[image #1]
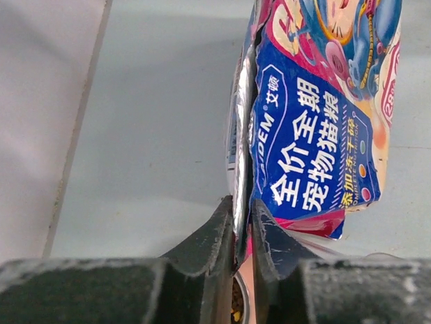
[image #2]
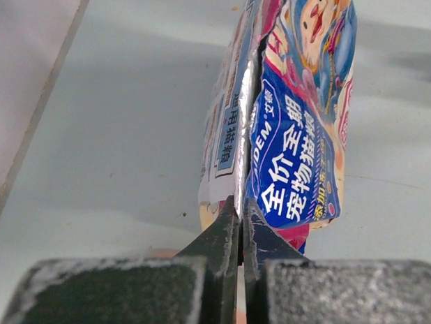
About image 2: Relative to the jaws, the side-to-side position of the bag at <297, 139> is 3.9cm to the right.
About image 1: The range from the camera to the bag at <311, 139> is 19.4cm.
